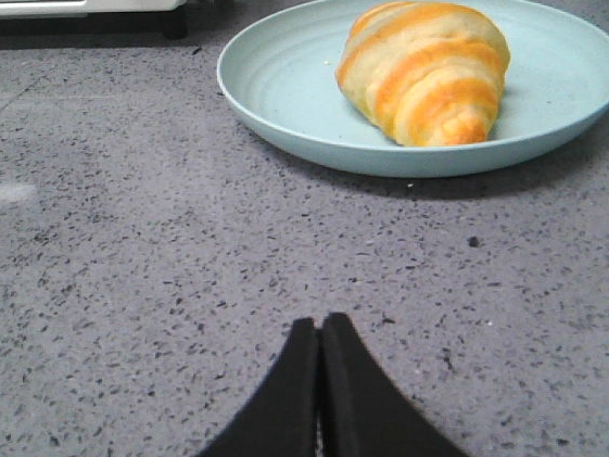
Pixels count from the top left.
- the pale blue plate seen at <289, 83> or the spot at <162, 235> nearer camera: the spot at <162, 235>
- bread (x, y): <429, 71>
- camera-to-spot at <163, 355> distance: 0.170 m
